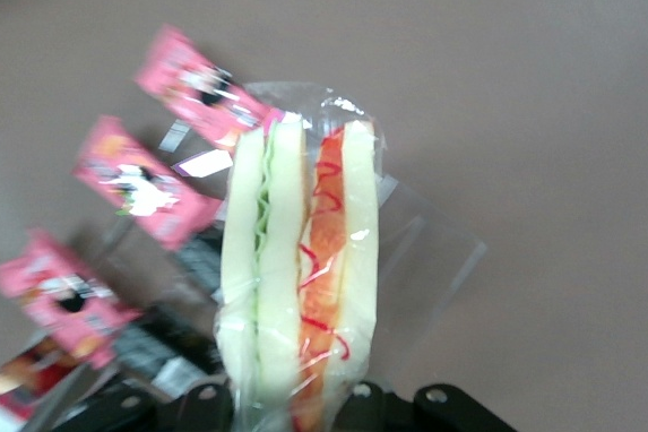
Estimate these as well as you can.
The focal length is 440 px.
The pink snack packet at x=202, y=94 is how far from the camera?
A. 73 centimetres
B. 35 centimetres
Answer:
B.
